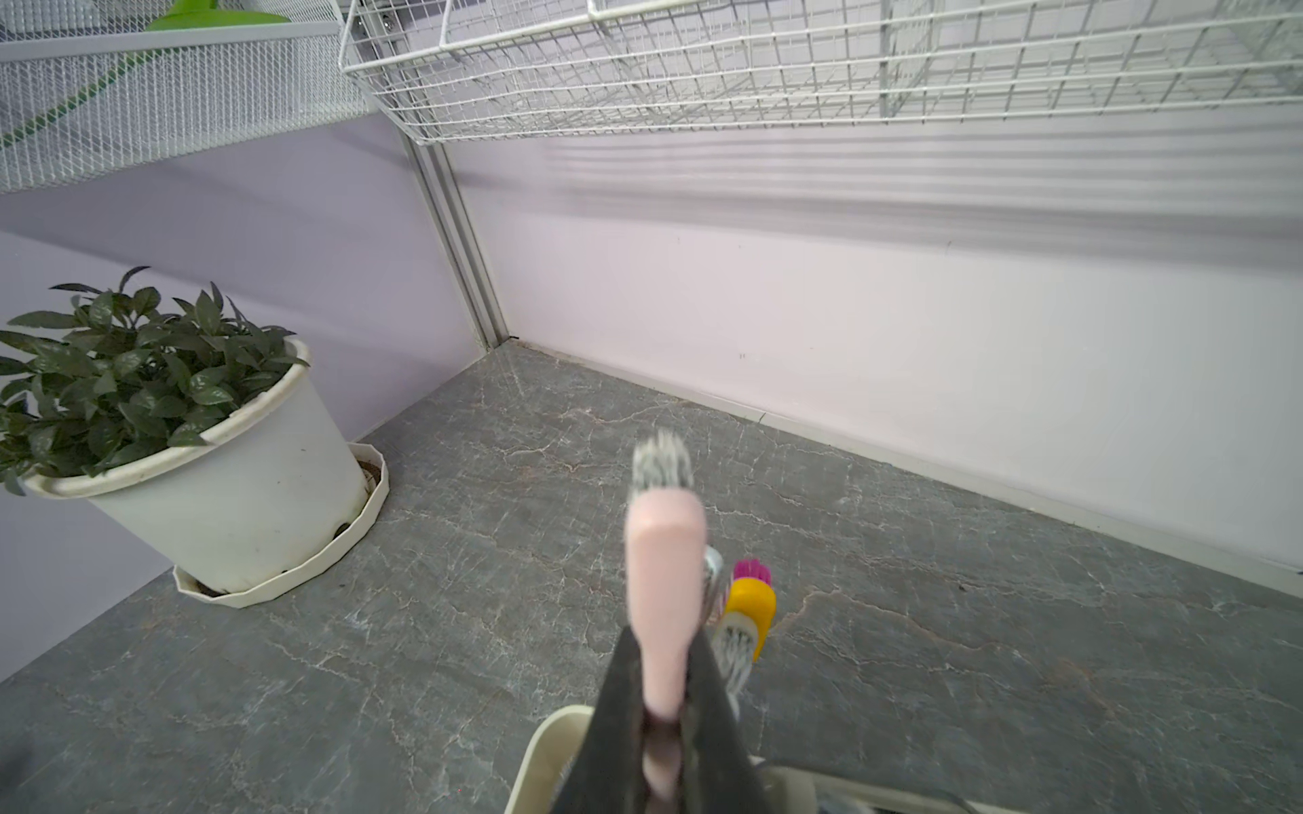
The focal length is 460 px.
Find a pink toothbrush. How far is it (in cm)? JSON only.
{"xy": [667, 515], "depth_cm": 6.1}
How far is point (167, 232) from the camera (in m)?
0.41
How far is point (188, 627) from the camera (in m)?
0.35
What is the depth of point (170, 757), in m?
0.28
